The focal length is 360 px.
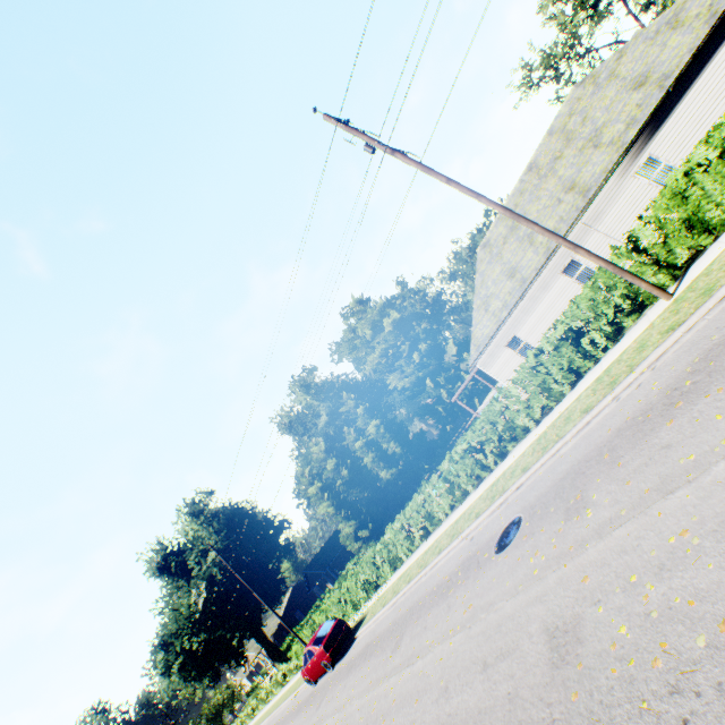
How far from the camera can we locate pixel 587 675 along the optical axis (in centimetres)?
407

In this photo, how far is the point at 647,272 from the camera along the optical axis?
33.0ft

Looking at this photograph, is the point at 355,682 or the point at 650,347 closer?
the point at 650,347

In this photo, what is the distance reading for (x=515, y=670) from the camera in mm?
5258

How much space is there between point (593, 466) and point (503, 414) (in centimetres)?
736

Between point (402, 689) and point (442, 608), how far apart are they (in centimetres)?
201

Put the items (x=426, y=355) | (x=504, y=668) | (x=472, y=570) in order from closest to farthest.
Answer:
(x=504, y=668) → (x=472, y=570) → (x=426, y=355)

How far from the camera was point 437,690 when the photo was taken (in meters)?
6.96

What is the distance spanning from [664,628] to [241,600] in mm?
47264

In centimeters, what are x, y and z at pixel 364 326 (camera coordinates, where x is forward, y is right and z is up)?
(5453, 26, 537)

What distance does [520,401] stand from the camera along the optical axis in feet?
42.9

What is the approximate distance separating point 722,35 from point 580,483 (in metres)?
18.8

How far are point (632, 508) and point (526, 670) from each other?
2.74 meters

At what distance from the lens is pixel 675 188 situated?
9258mm

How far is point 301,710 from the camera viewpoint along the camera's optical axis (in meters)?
18.4

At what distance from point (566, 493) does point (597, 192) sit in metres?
15.8

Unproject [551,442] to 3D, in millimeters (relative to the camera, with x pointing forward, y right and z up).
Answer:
(10406, 5415, -2293)

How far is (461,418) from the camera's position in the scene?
67.4 metres

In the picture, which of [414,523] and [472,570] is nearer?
[472,570]

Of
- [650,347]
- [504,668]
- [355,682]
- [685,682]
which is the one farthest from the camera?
[355,682]

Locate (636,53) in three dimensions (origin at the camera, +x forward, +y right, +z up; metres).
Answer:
(16.78, 12.66, 14.29)

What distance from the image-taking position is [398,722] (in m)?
7.61

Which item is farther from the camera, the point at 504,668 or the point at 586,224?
the point at 586,224
